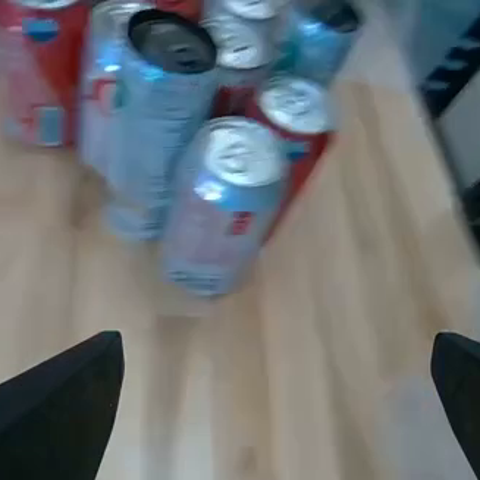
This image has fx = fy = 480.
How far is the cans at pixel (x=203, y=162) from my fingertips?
0.177 m.
